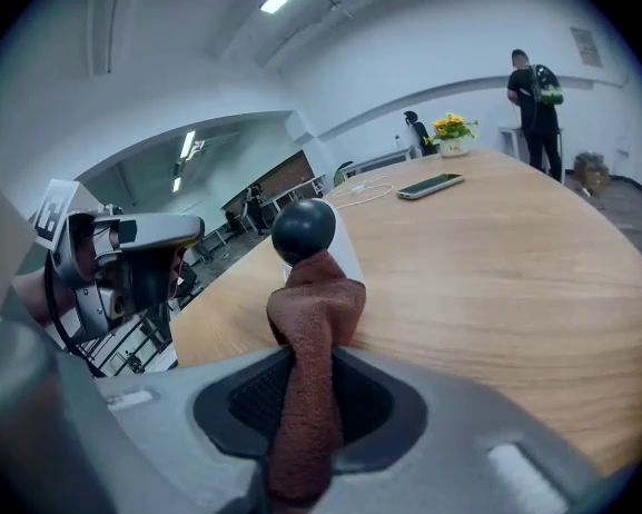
Estimate, in the real 3D scene, the distance from the point at (314, 185) to the point at (210, 162). Answer: 13.9 ft
Can you see the cloth? Answer: yes
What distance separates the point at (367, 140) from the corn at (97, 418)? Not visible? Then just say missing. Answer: missing
